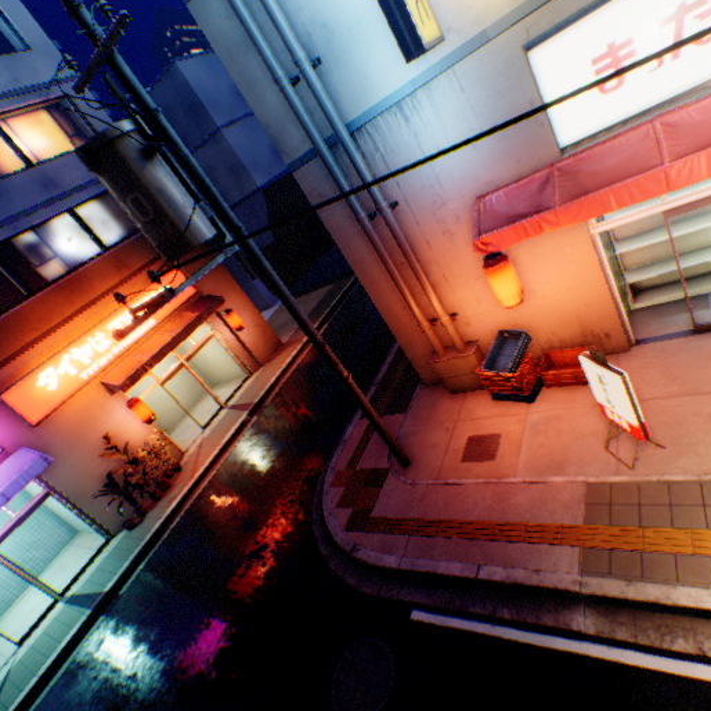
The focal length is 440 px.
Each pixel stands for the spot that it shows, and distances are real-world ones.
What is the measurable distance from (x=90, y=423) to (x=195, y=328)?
452 cm

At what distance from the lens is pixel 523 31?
5.81 m

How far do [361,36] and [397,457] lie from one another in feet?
23.5

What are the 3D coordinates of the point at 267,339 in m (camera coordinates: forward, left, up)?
(19.21, 3.76, 0.66)

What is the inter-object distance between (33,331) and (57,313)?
835mm

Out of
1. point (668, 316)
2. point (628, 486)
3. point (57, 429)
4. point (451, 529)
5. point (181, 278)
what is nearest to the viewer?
point (628, 486)

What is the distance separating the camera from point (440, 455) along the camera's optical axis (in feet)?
28.3

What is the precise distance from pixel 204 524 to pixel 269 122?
9.81 metres

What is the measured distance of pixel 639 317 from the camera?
859cm

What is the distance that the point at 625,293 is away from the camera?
362 inches

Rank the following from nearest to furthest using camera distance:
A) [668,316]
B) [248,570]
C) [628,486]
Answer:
[628,486] → [668,316] → [248,570]

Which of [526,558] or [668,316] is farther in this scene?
[668,316]

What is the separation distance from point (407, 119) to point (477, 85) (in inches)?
46.5

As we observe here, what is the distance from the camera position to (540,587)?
5702 mm

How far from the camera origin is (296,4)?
6.72 metres

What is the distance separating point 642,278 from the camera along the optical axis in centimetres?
845

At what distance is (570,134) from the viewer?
651 centimetres

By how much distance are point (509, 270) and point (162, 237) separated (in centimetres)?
531

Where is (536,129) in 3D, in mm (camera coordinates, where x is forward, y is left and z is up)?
(6446, -2656, 3310)

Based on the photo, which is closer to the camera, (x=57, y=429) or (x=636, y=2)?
(x=636, y=2)

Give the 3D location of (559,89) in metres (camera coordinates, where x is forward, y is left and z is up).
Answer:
(6.22, -2.90, 3.76)

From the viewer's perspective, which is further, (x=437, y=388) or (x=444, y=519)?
(x=437, y=388)

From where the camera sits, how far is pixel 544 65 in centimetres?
613
